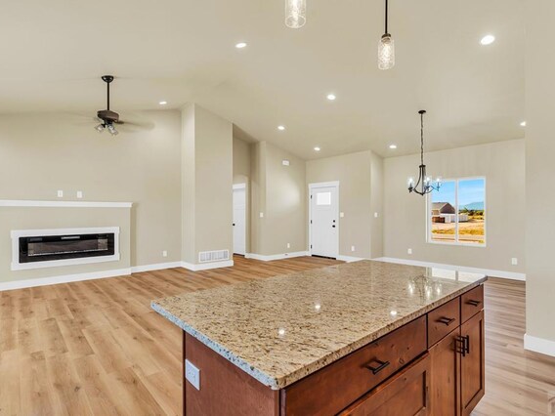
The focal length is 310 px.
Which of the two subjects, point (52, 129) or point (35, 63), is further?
point (52, 129)

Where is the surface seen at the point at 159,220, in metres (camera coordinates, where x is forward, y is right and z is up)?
(6.77, -2.57, -0.27)

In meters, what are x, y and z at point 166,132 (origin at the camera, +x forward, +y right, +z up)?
(6.89, -2.47, 1.68)

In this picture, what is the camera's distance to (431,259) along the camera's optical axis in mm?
7196

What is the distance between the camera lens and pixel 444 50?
3850 mm

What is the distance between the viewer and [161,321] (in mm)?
3627

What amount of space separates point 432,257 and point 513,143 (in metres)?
2.81

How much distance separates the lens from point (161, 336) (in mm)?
3224

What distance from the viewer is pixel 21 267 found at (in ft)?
16.9

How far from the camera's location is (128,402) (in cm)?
211

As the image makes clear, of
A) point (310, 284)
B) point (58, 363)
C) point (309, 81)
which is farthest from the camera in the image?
point (309, 81)

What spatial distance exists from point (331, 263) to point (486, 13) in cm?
558

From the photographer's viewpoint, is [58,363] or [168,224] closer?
[58,363]

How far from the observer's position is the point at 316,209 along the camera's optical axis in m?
8.82

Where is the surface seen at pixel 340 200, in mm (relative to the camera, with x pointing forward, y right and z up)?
(8218, 1651, 192)

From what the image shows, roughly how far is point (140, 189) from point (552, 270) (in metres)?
6.57

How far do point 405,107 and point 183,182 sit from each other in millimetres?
4766

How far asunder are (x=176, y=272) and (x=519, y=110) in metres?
6.73

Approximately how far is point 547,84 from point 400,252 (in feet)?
17.8

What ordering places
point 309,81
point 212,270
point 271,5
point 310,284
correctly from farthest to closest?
point 212,270, point 309,81, point 271,5, point 310,284

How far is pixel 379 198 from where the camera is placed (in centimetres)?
793

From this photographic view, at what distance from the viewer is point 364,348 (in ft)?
3.31

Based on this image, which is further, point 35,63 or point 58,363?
point 35,63
